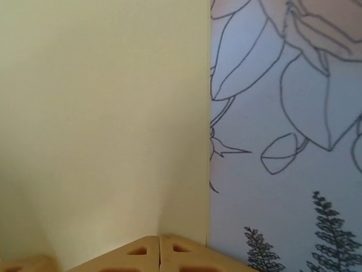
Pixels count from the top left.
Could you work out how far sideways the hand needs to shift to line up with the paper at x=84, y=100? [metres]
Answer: Probably 0.023m left.
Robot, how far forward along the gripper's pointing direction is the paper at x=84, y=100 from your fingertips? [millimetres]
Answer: 15mm forward.
